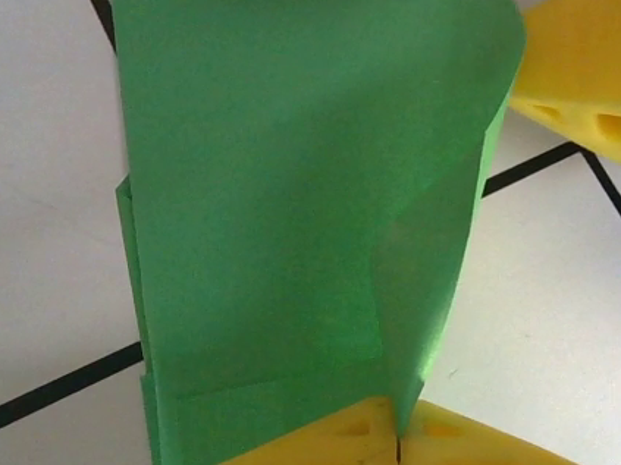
Q: Follow the gripper's pointing line: does it get within 0.02 meters of the bright-green paper sheet at pixel x=313, y=106?
A: nope
Q: What is the depth value of the bright-green paper sheet at pixel x=313, y=106?
A: 0.138 meters or so.
